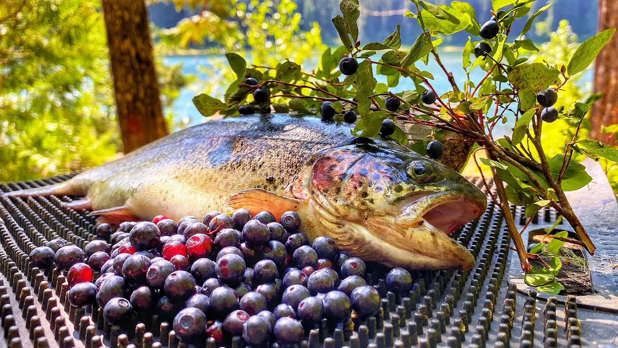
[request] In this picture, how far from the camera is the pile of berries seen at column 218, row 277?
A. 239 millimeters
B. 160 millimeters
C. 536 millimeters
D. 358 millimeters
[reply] A. 239 millimeters
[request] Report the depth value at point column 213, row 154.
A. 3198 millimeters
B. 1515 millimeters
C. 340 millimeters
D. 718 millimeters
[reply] C. 340 millimeters
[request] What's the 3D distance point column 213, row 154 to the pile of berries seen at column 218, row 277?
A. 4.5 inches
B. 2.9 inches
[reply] A. 4.5 inches
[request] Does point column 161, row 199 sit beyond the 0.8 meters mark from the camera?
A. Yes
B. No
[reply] B. No
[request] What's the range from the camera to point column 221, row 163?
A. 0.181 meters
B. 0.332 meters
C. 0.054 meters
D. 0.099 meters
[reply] B. 0.332 meters
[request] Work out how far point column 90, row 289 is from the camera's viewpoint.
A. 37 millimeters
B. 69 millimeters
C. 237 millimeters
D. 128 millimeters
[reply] C. 237 millimeters
